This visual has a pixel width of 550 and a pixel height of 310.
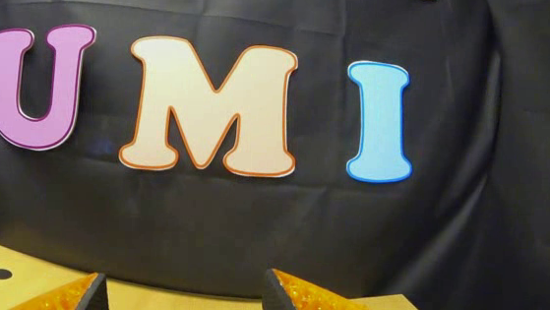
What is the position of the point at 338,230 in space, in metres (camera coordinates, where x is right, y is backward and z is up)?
(0.157, -0.716, -0.198)

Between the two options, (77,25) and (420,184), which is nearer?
(77,25)

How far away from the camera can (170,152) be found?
0.613 meters

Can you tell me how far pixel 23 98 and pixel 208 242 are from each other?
1.830ft

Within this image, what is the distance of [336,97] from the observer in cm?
70.9

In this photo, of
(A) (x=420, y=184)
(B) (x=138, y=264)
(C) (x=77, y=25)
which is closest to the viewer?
(C) (x=77, y=25)

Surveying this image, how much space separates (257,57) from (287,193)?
340 mm

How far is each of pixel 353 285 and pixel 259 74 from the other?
0.648 meters

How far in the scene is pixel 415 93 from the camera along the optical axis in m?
0.746

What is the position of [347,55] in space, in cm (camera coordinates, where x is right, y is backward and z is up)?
(18.7, -71.9, 26.2)

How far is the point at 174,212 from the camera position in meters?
0.632

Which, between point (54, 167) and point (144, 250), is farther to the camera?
point (144, 250)

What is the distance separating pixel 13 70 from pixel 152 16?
1.177ft

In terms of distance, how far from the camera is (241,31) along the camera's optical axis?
65.5 cm

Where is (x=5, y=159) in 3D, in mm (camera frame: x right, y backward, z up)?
(-594, -518, -23)

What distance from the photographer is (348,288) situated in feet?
2.502

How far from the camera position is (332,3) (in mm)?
714

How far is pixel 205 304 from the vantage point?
2.116 ft

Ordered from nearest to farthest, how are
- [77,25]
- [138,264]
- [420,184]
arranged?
[77,25] → [138,264] → [420,184]

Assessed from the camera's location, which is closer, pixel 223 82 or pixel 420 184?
pixel 223 82

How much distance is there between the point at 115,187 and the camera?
0.591m

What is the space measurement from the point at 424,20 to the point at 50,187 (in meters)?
1.078

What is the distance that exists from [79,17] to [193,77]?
31.9 cm
